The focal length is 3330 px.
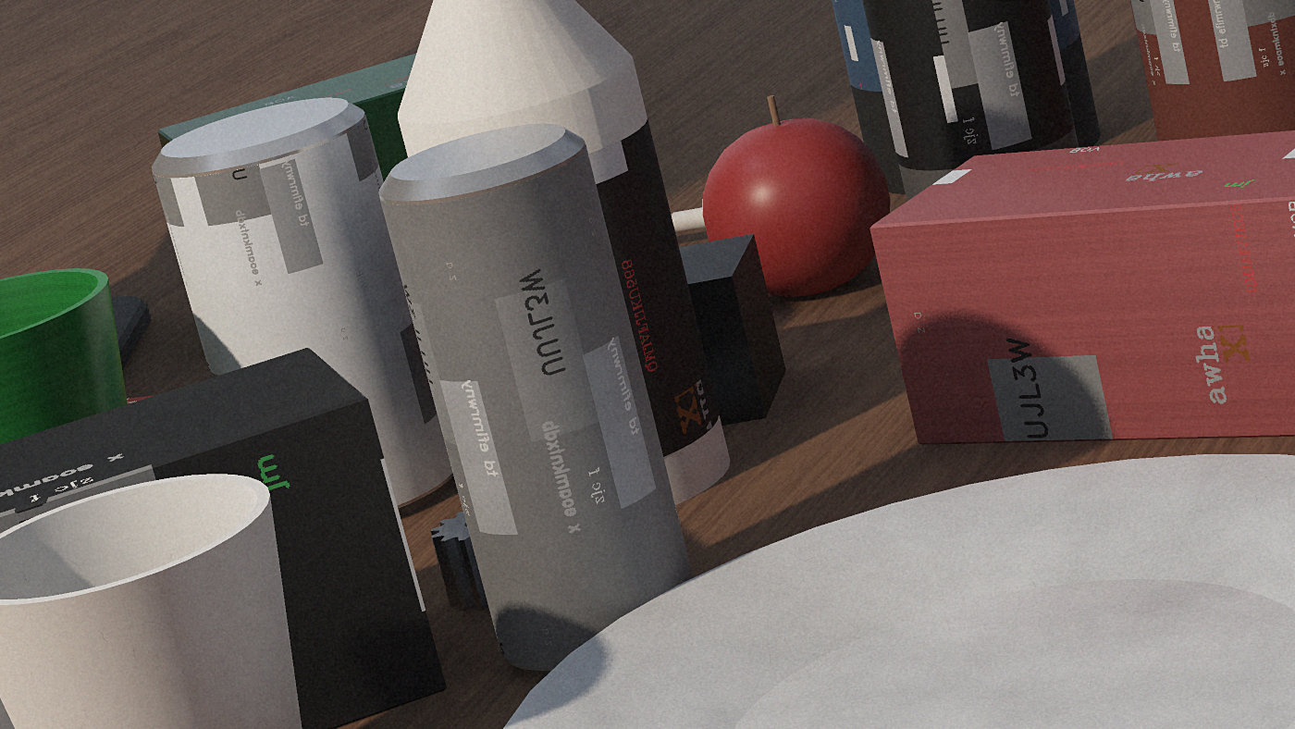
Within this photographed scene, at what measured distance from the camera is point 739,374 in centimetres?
101.3

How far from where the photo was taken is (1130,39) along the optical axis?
1399mm

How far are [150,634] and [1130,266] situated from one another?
0.30 m

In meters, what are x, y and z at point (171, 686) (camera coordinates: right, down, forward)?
(-0.106, 0.072, 0.739)

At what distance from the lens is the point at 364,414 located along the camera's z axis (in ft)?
2.75

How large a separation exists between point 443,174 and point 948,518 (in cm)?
15.8

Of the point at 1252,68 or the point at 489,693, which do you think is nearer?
the point at 489,693

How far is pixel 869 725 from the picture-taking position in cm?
76.3

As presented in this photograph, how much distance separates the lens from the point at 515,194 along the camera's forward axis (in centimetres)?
80.7

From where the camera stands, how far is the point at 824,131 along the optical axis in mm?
1119

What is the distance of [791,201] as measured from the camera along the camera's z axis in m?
1.10

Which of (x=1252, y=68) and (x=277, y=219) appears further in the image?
(x=1252, y=68)

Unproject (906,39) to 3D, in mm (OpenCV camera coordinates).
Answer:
(84, -106, 1083)

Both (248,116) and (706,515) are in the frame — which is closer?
(706,515)

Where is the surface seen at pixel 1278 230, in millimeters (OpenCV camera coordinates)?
(165, -35, 870)

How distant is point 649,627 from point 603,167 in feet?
0.53

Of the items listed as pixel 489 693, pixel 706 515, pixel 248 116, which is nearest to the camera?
pixel 489 693

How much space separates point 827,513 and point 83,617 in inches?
10.17

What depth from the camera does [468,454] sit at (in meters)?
0.83

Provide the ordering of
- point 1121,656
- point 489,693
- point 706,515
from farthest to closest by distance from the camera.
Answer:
point 706,515 → point 489,693 → point 1121,656

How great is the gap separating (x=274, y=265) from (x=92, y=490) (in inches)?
6.77

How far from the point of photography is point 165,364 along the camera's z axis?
125.8cm

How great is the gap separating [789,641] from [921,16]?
12.67 inches
